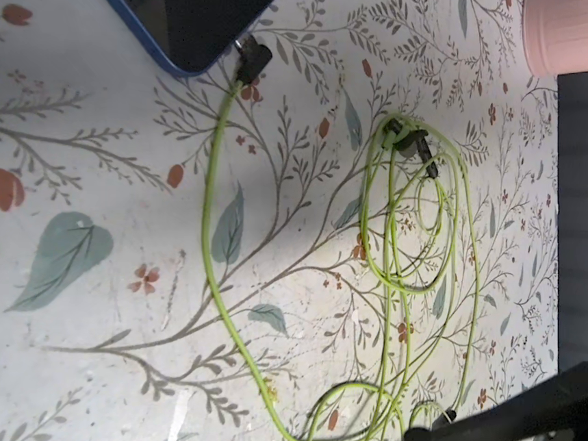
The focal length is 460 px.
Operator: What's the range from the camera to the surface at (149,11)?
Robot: Measured from the camera, the surface at (149,11) is 17.8 cm away.
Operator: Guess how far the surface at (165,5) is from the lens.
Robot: The depth at the surface at (165,5) is 18.1 cm.
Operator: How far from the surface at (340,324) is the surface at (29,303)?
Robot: As the crow flies, the surface at (29,303) to the surface at (340,324) is 14.6 cm.
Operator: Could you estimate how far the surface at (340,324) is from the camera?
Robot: In this image, the depth of the surface at (340,324) is roughly 26.1 cm.
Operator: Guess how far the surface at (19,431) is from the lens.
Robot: From the viewpoint of this photo, the surface at (19,431) is 16.3 cm away.
